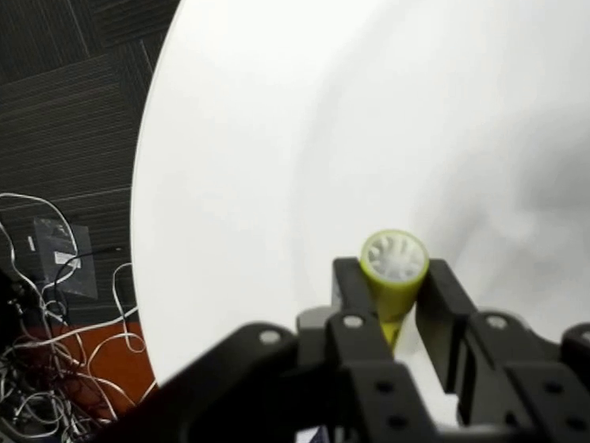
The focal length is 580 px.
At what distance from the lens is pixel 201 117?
0.896 feet

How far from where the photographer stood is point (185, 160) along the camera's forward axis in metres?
0.286

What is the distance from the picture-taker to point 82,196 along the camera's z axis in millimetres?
1299

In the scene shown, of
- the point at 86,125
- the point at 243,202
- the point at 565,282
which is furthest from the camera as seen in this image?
the point at 86,125

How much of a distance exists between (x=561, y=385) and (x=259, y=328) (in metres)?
0.057

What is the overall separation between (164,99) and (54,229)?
1210 millimetres

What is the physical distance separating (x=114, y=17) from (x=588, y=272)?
104.9 centimetres

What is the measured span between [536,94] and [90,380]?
1549 millimetres

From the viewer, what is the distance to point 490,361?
112 mm

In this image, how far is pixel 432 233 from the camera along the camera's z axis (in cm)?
25.5

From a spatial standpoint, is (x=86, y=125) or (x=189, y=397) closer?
(x=189, y=397)

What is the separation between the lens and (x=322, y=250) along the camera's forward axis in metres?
0.278

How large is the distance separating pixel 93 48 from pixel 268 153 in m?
0.993

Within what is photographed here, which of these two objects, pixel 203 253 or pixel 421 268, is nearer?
pixel 421 268

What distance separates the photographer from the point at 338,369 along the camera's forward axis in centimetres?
10.5

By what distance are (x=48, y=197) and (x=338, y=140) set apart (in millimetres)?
1232

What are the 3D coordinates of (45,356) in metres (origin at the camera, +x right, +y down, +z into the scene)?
(-0.680, 0.367, 1.568)

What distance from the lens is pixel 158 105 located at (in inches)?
10.98

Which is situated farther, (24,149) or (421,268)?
(24,149)

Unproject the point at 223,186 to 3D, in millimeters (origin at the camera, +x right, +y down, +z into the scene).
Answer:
(-35, -17, 284)

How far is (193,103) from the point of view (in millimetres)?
272

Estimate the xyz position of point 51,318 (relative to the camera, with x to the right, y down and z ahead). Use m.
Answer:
(-0.634, 0.254, 1.502)

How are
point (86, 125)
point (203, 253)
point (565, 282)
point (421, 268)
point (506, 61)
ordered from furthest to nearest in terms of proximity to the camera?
point (86, 125) → point (203, 253) → point (565, 282) → point (506, 61) → point (421, 268)
